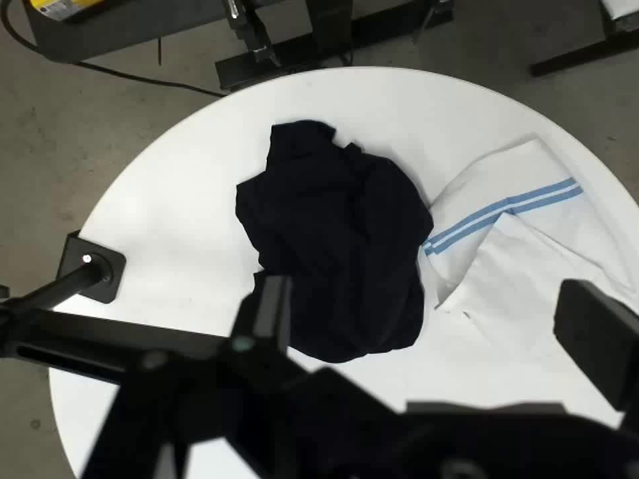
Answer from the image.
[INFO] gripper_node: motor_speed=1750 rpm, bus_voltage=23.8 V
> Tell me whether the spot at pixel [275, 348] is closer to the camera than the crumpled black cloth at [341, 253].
yes
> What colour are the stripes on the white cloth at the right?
Blue
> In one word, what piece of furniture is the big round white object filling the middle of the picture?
Table
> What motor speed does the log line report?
1750 rpm
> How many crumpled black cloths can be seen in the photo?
There is one crumpled black cloth.
